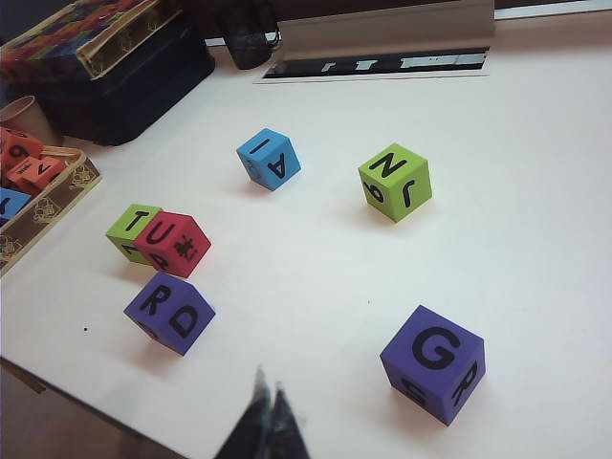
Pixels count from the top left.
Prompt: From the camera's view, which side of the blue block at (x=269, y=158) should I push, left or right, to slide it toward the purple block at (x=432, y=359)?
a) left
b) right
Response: a

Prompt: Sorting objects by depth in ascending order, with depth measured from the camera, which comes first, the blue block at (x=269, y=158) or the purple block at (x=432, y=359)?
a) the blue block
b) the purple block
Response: b

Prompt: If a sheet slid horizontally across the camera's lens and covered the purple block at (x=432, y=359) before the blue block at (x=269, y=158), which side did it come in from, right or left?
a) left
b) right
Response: b

